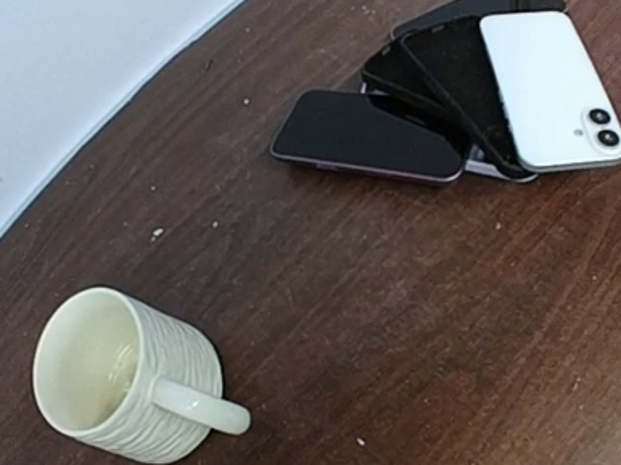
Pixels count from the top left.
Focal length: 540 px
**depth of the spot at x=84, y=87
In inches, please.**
20.8 in.

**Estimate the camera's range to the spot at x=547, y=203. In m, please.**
0.329 m.

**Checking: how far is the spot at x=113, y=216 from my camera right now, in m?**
0.464 m.

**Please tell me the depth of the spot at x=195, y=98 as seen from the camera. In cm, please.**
49.9 cm.

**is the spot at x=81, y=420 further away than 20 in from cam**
No.

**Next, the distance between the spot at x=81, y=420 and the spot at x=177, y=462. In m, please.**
0.070 m.

